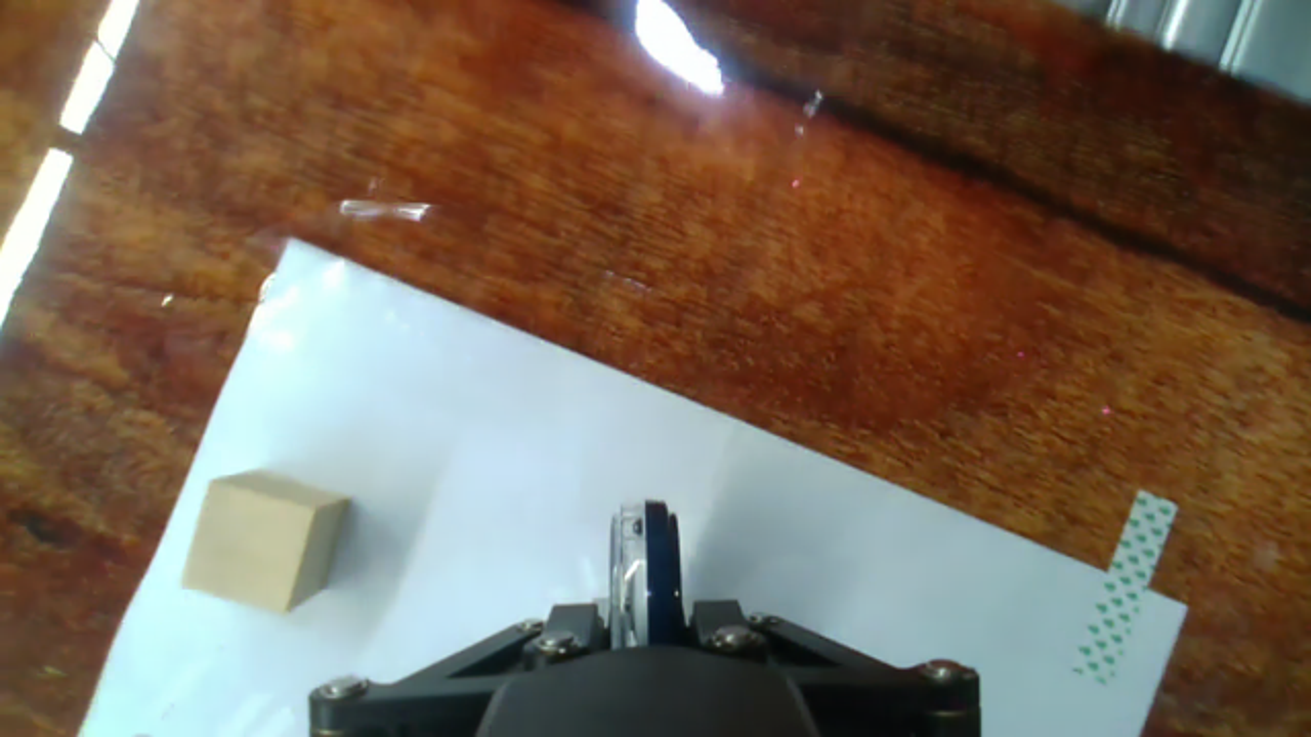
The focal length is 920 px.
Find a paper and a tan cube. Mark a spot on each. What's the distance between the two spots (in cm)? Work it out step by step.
Paper: at (488, 441), depth ≈ 28.4 cm
Tan cube: at (271, 521), depth ≈ 25.3 cm
Gap in the image plane ≈ 5.6 cm
Depth gap = 28.4 - 25.3 = 3.1 cm
Distance = sqrt(gap in the image plane^2 + depth gap^2) = sqrt(5.6^2 + 3.1^2) = 6.4 cm
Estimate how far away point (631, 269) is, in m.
0.29
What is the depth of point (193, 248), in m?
0.28
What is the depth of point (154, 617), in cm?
28.1
